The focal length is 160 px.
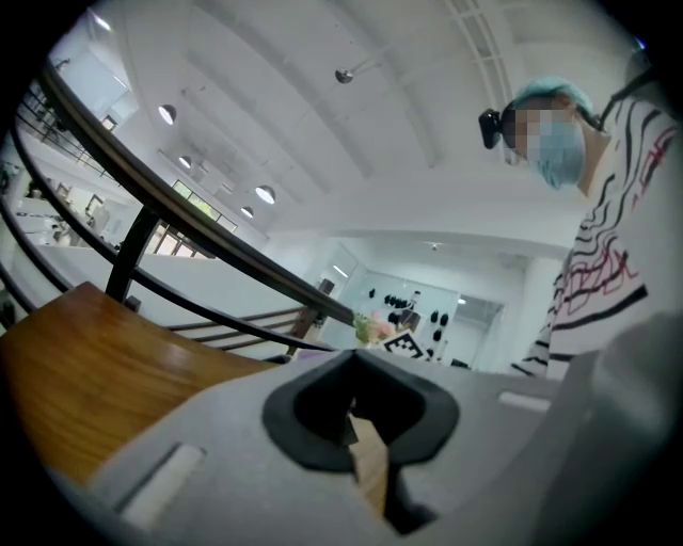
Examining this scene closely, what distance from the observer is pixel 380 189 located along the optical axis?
3156 mm

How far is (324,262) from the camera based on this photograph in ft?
13.586

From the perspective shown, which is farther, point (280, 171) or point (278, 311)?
point (280, 171)

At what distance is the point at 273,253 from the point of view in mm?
5637

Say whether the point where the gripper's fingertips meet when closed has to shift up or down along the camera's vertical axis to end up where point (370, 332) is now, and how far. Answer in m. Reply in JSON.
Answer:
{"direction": "down", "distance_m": 0.182}

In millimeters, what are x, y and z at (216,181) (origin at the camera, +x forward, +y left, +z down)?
(4920, 5265, -3623)

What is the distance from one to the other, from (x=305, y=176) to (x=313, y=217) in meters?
1.514

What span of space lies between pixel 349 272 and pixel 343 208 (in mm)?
2071

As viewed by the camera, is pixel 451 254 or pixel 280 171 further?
pixel 280 171

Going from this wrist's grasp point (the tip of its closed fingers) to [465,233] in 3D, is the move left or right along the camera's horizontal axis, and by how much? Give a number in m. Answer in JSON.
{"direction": "right", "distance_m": 1.322}

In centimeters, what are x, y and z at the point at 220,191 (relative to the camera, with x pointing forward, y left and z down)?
(532.7, 532.2, -338.2)

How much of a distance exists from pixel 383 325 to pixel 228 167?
306.96 inches

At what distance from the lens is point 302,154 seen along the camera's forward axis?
388.5cm

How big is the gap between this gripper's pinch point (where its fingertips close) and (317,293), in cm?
58.8

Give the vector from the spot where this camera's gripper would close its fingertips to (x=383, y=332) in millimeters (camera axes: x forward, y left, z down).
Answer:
(464, -128, 173)

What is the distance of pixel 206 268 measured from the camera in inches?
63.61

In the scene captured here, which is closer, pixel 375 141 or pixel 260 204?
pixel 375 141

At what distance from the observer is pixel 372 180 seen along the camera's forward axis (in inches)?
141.97

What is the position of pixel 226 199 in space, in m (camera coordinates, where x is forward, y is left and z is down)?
(5.604, 5.133, -3.070)

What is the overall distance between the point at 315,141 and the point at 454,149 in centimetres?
319.7

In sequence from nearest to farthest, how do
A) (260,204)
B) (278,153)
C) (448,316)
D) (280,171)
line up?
(448,316) → (278,153) → (280,171) → (260,204)

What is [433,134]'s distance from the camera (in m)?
2.186

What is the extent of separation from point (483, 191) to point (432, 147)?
1521 millimetres

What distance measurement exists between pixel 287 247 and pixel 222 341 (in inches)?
152.15

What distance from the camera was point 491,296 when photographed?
291.7 cm

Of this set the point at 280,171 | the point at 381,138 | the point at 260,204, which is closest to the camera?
the point at 381,138

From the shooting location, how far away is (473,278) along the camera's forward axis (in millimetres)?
3325
